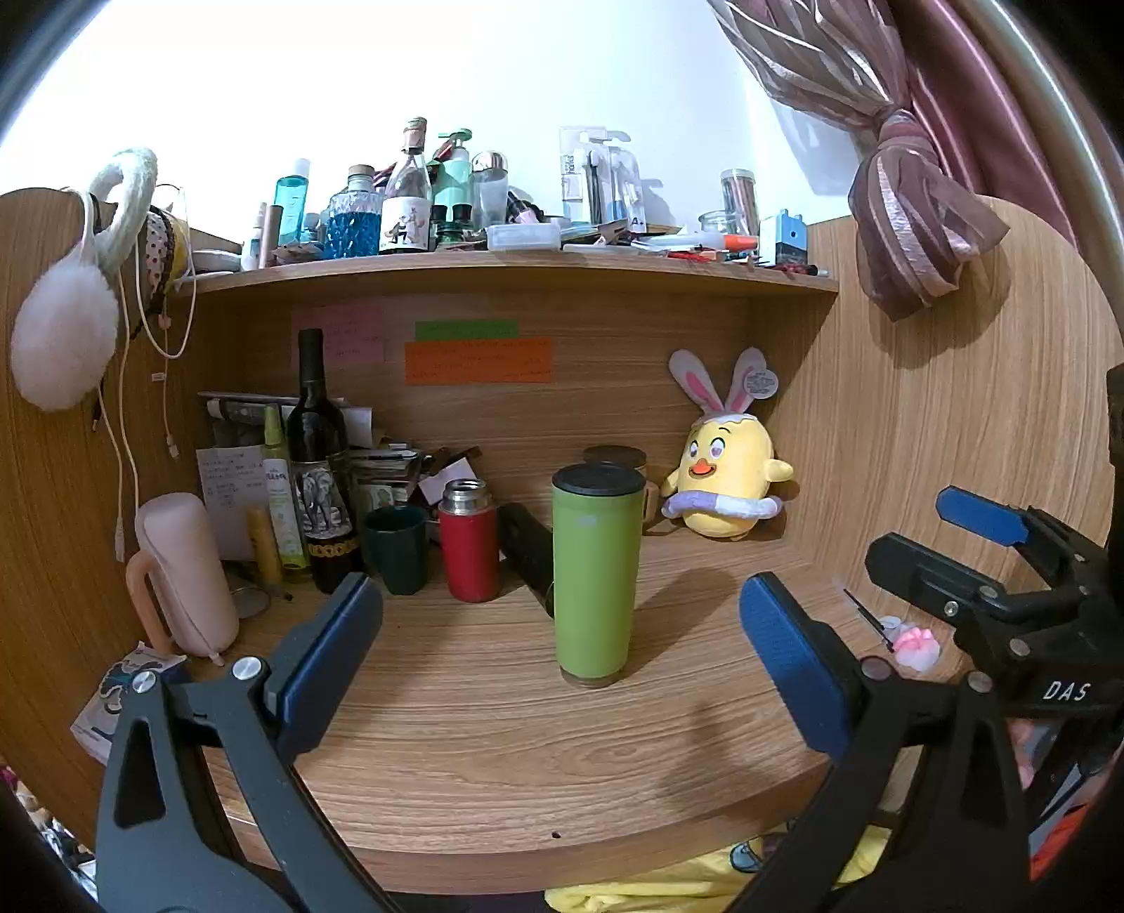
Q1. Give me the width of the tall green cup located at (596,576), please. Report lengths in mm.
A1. 61 millimetres

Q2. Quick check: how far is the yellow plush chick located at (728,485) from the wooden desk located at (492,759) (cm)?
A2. 43.4 centimetres

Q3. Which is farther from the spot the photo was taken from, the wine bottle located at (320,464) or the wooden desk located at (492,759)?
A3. the wine bottle

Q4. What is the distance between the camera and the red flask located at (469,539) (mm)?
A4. 426 millimetres

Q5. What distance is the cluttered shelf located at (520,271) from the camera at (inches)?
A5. 15.5 inches

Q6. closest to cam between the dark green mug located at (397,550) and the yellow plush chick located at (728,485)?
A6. the dark green mug

